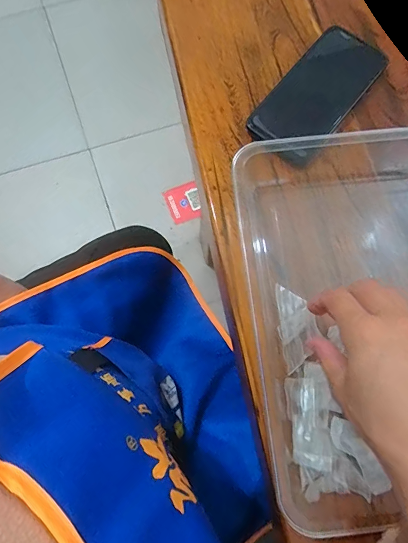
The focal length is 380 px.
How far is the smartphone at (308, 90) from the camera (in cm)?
39.9
